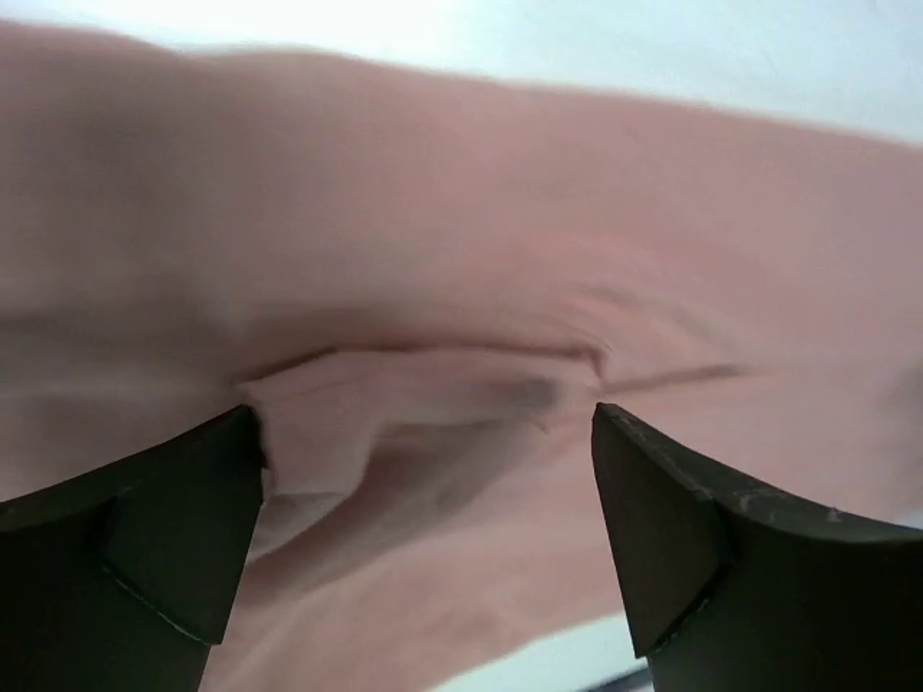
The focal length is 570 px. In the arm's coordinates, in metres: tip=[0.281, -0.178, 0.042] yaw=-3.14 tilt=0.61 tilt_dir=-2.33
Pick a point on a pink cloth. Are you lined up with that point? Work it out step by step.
Pink cloth: pixel (421, 265)
Spot straight below the gripper: (404, 383)
Gap right in the image ≈ 0.009 m
Gap up in the image ≈ 0.032 m
Image right, in the arm's axes = (cos(yaw), sin(yaw)) = (cos(-3.14), sin(-3.14)) = (-1.000, -0.002)
Image up, in the arm's axes = (-sin(yaw), cos(yaw)) = (0.002, -1.000)
Move = gap right × image right + gap up × image up = 0.009 × (-1.000, -0.002) + 0.032 × (0.002, -1.000) = (-0.009, -0.032) m
Target = tip + move = (0.281, -0.178) + (-0.009, -0.032) = (0.272, -0.210) m
Distance to move = √((-0.009)² + (-0.032)²) = 0.033 m
Lined up (within 0.02 m)? 0.033 ≥ 0.02, so no
